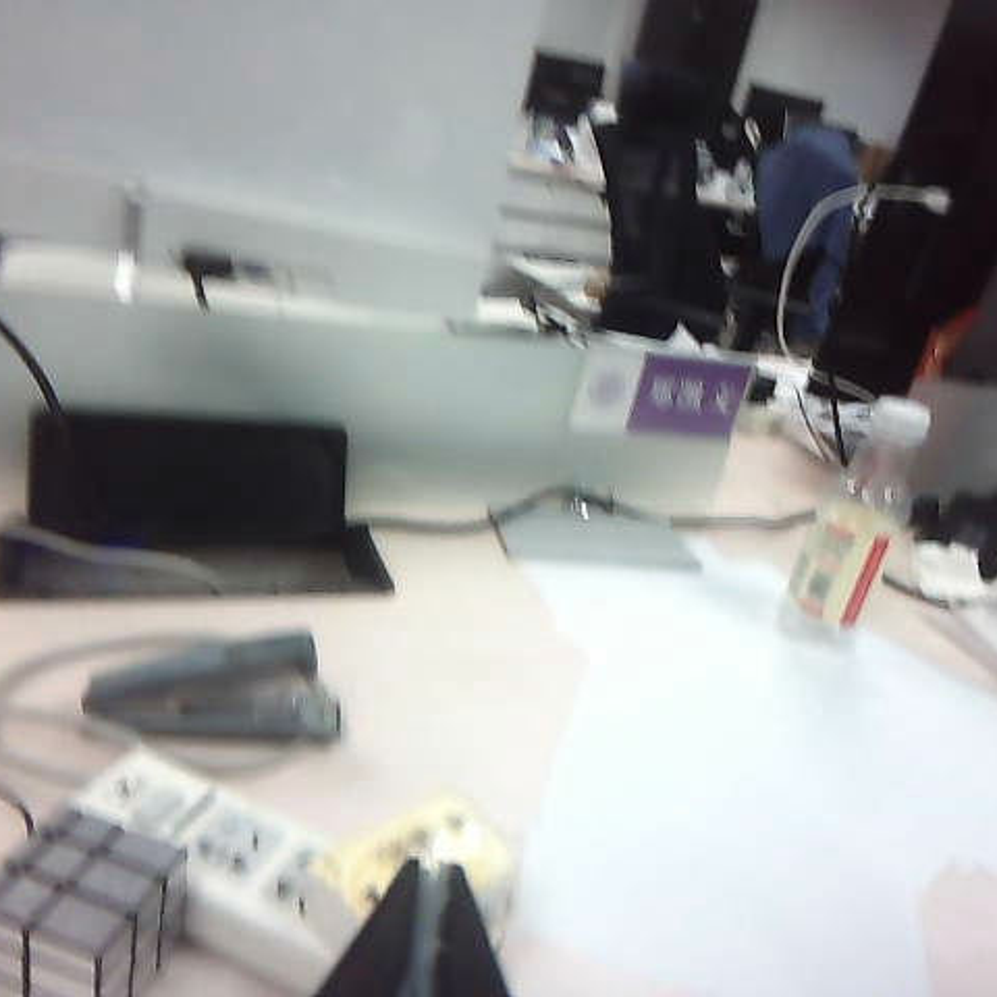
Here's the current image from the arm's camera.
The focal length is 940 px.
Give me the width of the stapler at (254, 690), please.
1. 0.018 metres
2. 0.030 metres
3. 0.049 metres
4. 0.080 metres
3. 0.049 metres
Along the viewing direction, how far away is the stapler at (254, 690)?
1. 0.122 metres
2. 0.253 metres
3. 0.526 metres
3. 0.526 metres
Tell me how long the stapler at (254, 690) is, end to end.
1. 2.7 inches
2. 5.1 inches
2. 5.1 inches
